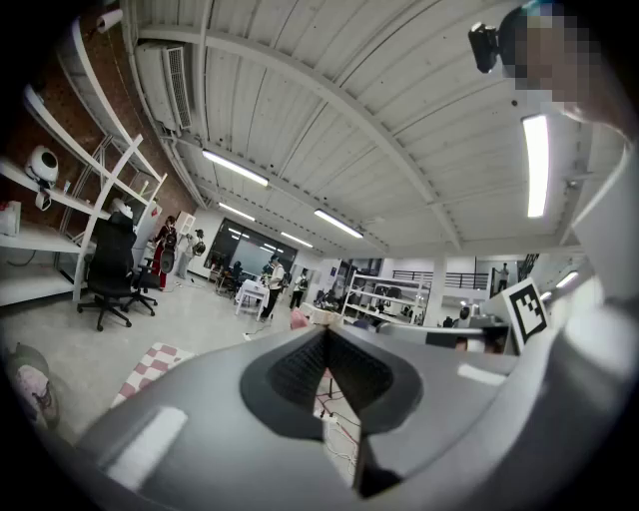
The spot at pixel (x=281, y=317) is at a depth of 3.8 metres.
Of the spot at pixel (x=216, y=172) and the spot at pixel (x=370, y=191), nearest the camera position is the spot at pixel (x=370, y=191).
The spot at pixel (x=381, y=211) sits 2.7 metres from the camera.
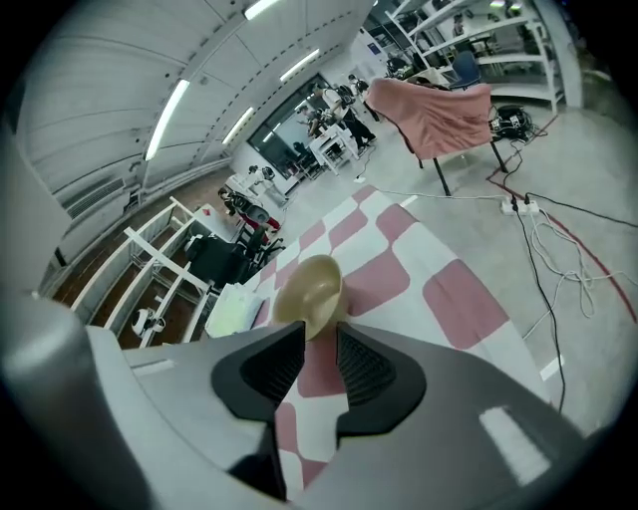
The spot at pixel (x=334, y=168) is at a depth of 2.7 metres.
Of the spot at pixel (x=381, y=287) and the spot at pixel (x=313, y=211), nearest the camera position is the spot at pixel (x=381, y=287).
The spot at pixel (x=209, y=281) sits 1.8 metres from the camera.
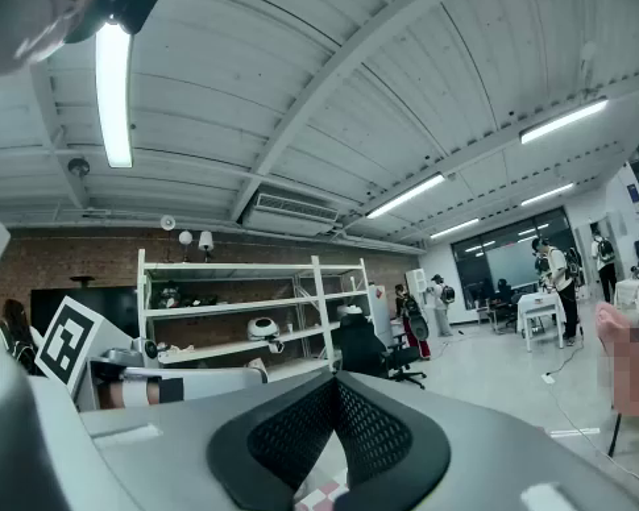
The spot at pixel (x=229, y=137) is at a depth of 1.7 metres.
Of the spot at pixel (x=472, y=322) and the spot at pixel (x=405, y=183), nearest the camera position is the spot at pixel (x=405, y=183).
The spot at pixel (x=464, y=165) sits 2.0 metres from the camera.
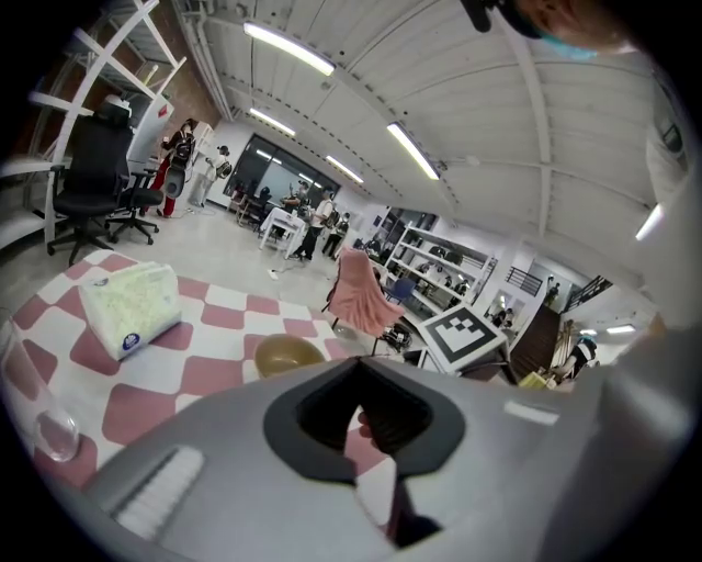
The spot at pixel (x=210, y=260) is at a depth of 1.5 metres.
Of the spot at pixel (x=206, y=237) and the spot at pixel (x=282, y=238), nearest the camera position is the spot at pixel (x=206, y=237).
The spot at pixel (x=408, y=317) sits 3.0 metres from the camera.
